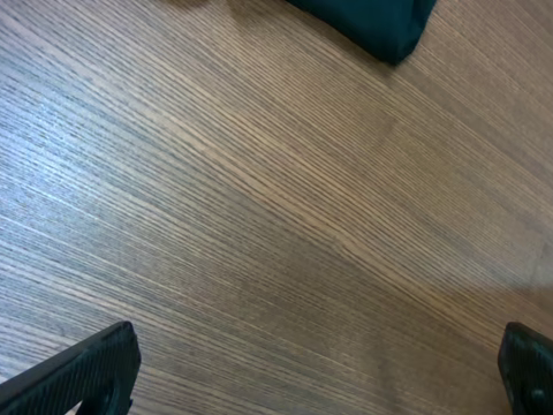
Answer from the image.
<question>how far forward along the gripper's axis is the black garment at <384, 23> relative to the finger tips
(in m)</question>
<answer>approx. 0.18 meters</answer>
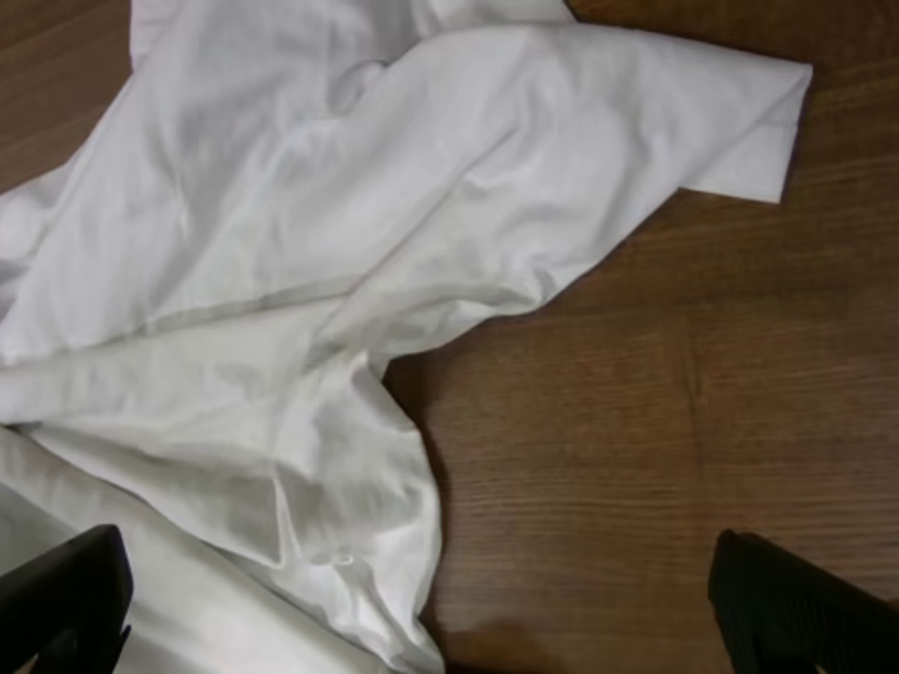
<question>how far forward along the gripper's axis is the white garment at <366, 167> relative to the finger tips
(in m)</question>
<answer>approx. 0.18 meters</answer>
